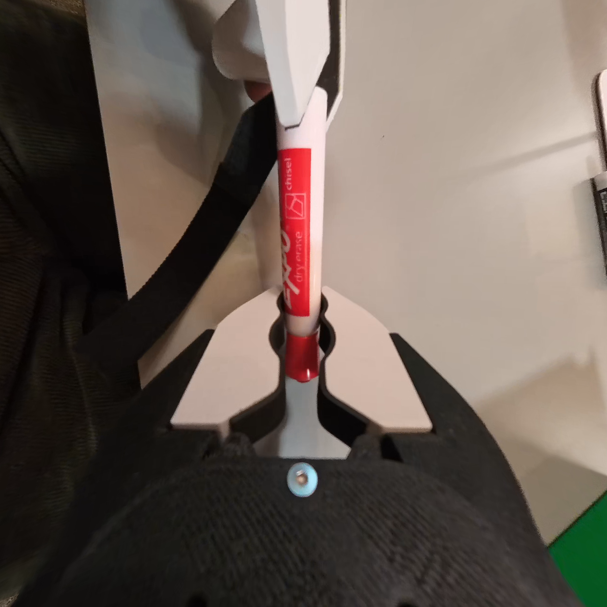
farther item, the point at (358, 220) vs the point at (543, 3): the point at (543, 3)
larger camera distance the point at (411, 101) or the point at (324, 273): the point at (411, 101)
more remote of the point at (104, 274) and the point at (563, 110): the point at (563, 110)
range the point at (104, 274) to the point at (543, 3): 503 mm
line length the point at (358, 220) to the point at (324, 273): 45 mm
